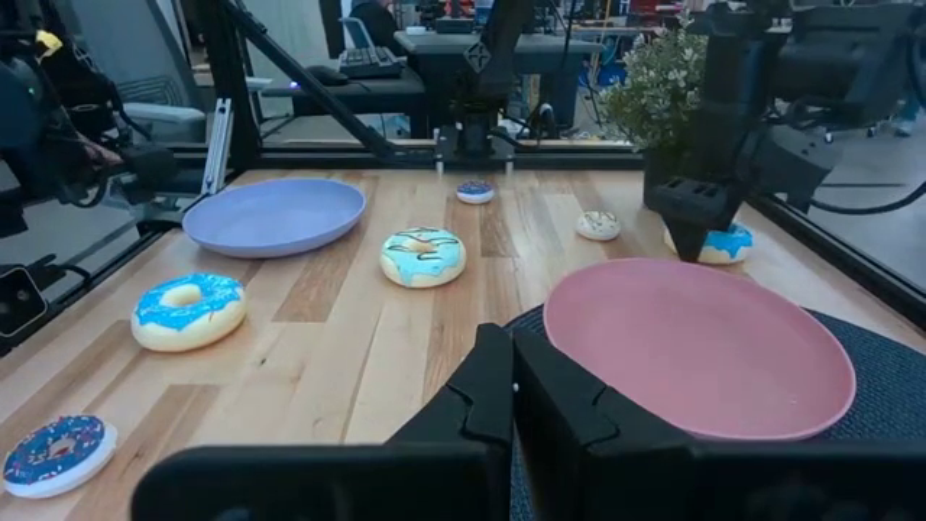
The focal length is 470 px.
pointing at the pink plate at pixel (x=712, y=352): required horizontal and vertical move
16.6 cm to the right and 12.2 cm down
How far forward along the tool axis does the pink plate at pixel (x=712, y=352) sit relative to the gripper's fingertips?
19.5 cm
